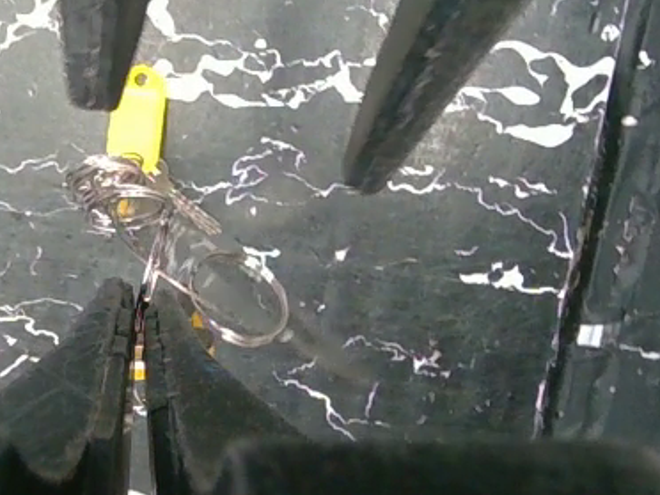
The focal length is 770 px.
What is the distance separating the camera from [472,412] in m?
0.372

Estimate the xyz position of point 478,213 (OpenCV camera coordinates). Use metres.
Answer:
(0.061, -0.015, 0.353)

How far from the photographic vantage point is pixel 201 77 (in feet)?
1.069

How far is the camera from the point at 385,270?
35.3 cm

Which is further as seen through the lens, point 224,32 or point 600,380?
point 600,380

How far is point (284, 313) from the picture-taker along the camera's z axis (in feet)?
1.146

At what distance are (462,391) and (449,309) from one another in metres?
0.038

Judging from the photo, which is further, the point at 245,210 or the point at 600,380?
the point at 600,380

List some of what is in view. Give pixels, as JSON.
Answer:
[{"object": "keyring", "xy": [117, 196]}]

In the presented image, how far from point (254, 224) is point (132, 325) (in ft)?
0.745

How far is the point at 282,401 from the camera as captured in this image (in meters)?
0.361

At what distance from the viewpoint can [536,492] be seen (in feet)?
0.117

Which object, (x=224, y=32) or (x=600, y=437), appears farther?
(x=600, y=437)

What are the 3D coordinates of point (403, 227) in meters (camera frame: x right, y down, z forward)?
(0.030, -0.009, 0.351)

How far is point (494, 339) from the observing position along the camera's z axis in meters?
0.366

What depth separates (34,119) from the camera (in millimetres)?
320

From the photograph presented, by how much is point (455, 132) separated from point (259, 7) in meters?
0.098
